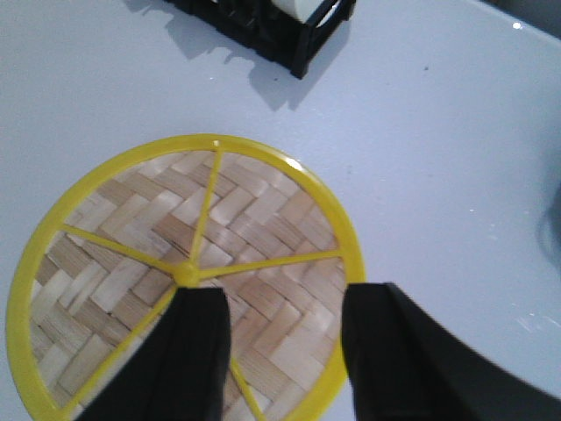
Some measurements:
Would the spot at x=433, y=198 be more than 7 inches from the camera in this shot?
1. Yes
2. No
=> 1
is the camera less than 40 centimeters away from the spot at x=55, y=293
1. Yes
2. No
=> 1
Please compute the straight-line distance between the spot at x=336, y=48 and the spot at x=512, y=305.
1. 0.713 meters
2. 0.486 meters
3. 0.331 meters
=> 3
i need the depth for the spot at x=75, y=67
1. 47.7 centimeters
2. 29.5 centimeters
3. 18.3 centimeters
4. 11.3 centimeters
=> 1
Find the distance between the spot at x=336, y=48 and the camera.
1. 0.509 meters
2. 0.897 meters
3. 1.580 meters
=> 1
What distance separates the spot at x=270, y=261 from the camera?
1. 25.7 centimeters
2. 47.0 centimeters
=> 1
